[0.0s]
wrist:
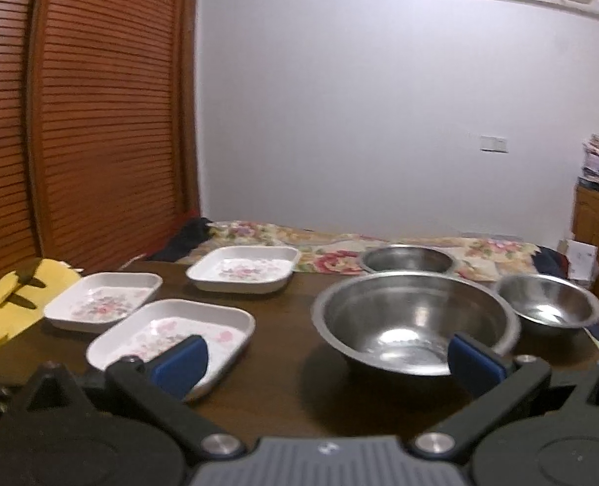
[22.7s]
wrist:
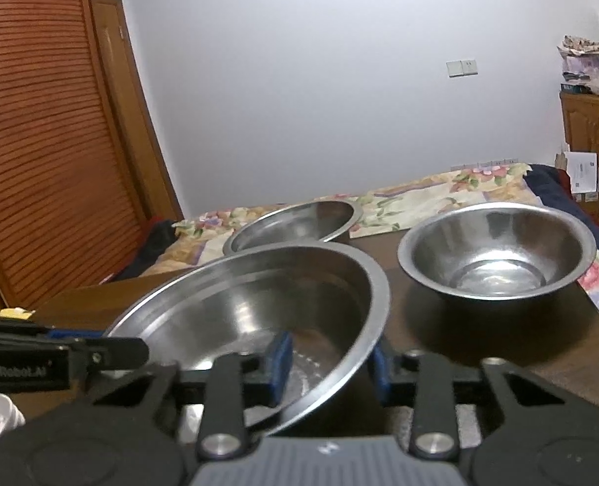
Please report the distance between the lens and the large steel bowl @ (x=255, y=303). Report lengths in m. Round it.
0.2
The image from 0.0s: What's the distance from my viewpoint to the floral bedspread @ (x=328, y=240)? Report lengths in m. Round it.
1.6
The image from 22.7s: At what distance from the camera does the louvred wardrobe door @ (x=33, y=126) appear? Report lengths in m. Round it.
0.9
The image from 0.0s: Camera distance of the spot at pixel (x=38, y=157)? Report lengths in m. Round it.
0.8
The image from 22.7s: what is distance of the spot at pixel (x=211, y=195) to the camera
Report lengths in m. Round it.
2.4
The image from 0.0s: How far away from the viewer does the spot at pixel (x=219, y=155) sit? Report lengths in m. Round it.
2.5
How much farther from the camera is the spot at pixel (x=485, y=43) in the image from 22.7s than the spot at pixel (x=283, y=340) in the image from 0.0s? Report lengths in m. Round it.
1.3
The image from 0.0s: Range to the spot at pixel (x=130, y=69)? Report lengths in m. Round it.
1.1
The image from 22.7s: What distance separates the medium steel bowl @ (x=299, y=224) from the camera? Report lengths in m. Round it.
0.4
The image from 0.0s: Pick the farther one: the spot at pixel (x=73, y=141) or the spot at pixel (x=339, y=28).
spot at pixel (x=339, y=28)
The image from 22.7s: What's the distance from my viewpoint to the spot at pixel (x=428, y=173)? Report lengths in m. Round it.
2.0
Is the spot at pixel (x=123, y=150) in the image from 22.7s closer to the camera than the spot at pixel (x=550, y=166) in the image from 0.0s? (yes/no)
Yes.
